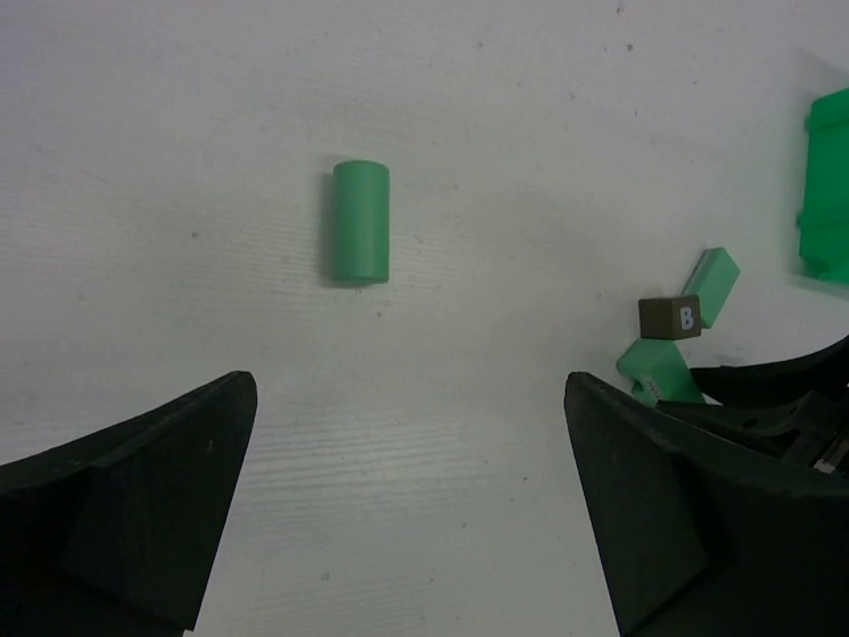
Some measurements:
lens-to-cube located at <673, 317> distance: 0.349 m.
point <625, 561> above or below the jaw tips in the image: Below.
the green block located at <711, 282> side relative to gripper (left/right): Right.
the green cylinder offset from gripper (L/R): Left 0.026 m.
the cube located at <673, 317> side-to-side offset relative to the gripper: Right 0.172 m.
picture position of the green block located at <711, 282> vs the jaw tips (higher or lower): Higher.
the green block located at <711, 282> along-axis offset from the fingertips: 0.198 m.
